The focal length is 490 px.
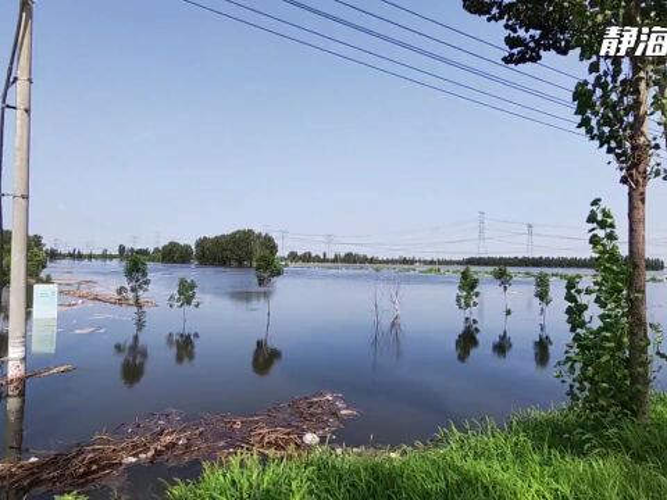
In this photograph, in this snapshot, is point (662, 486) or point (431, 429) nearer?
point (662, 486)

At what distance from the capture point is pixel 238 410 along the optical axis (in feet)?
32.8

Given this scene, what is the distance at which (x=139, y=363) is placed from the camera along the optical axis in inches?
556

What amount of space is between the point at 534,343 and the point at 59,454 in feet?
58.7

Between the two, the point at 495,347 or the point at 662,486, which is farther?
the point at 495,347

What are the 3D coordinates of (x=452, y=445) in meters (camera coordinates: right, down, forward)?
(1.30, 2.14, 5.41)

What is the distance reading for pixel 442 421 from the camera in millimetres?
9765

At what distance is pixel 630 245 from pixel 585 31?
7.23 feet

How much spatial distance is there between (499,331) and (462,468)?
20743 millimetres

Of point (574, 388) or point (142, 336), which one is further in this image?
point (142, 336)

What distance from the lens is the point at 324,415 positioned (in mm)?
9835

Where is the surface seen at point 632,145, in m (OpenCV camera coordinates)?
(3.00, -1.05, 4.97)

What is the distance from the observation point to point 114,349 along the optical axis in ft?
51.7

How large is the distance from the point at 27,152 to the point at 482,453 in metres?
6.52

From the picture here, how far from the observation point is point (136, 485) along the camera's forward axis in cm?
634

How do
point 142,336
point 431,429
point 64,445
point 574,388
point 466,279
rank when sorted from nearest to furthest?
point 574,388, point 64,445, point 431,429, point 142,336, point 466,279

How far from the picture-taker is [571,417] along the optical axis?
5.82 meters

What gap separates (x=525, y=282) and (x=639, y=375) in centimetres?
7958

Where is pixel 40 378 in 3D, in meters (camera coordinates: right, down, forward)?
(-6.91, 3.04, 11.69)

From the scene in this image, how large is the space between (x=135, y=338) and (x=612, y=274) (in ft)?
55.4

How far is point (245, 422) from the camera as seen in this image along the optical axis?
9.07 m

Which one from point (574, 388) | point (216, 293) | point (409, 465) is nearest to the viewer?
point (409, 465)

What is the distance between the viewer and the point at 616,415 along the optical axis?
15.7ft
